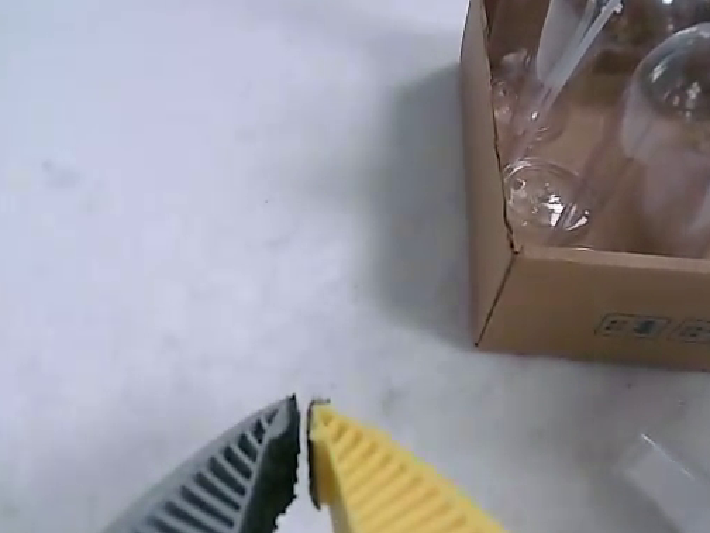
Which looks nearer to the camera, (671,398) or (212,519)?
(212,519)

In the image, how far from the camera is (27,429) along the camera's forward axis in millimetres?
237

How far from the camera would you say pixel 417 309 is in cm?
27.4

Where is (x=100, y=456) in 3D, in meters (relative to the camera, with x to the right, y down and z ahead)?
(-0.093, 0.069, 0.230)

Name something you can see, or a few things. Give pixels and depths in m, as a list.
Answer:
- box (628, 317): 0.236 m

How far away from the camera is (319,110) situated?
1.117 ft

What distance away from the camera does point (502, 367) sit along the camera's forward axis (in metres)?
0.26

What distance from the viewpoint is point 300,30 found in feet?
1.23

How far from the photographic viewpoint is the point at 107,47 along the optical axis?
0.37m

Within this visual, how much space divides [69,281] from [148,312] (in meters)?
0.04

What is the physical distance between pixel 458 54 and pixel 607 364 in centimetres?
20.1

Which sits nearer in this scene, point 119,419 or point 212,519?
point 212,519

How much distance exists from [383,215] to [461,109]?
86 millimetres

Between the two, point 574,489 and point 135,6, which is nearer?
point 574,489

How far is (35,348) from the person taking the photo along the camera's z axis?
0.840 feet

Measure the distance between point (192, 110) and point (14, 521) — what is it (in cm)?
21.2

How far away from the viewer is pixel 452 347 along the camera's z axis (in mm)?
265

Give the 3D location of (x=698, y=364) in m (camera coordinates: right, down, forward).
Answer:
(0.139, 0.040, 0.258)
